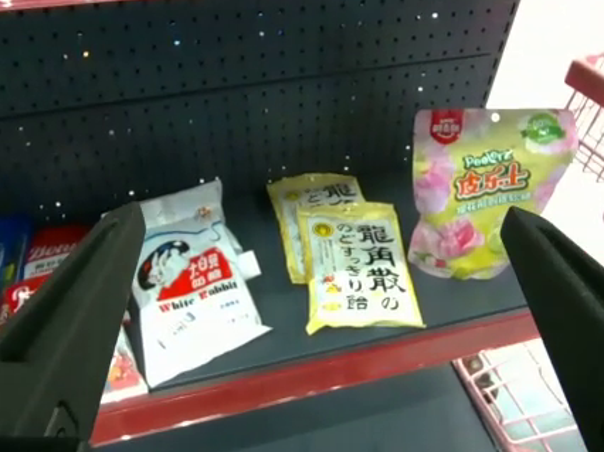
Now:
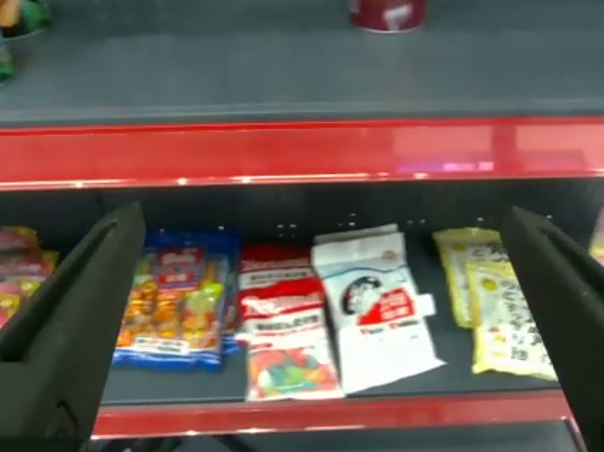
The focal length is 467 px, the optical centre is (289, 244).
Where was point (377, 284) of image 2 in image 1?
[185, 247]
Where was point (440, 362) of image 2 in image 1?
[265, 328]
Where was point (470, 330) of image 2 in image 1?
[305, 287]
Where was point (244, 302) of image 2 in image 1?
[15, 296]
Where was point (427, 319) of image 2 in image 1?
[250, 281]
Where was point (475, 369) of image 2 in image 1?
[309, 329]
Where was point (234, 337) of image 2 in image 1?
hidden
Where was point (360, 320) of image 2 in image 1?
[162, 294]
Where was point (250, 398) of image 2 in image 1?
hidden
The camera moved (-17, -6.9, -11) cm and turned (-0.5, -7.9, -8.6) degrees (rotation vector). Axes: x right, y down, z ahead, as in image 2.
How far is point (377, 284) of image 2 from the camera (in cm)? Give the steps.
Match in image 1: (185, 247)
Lens distortion: small
Corrected for the turn = (185, 247) rotated by (0.5, 7.9, 8.6) degrees = (252, 232)
Disparity in x = 252 - 377 = -125 px
Pixels from centre = 252 - 289 = -37 px
Depth = (focal length × move right - pixels from centre × move ahead) / disparity = (467 × (-17) - (-37) × (-11)) / (-125) = (-7939 - 407) / (-125) = -8346 / (-125) = 66.8 cm
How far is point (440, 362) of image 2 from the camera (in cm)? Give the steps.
Match in image 1: (265, 328)
Lens distortion: small
Corrected for the turn = (265, 328) rotated by (0.5, 7.9, 8.6) degrees = (317, 324)
Disparity in x = 317 - 440 = -123 px
Pixels from centre = 317 - 289 = 28 px
Depth = (focal length × move right - pixels from centre × move ahead) / disparity = (467 × (-17) - 28 × (-11)) / (-123) = (-7939 - (-308)) / (-123) = -7631 / (-123) = 62.0 cm
